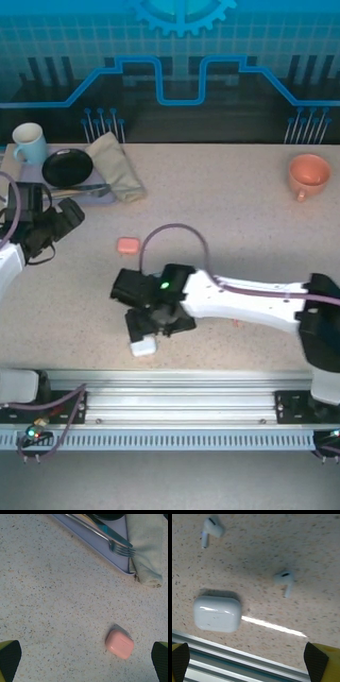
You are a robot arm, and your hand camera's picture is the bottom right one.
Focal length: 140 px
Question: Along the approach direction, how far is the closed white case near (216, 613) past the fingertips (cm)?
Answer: ~6.7 centimetres.

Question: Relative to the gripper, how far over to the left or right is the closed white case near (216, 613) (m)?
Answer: Left: 0.033 metres.

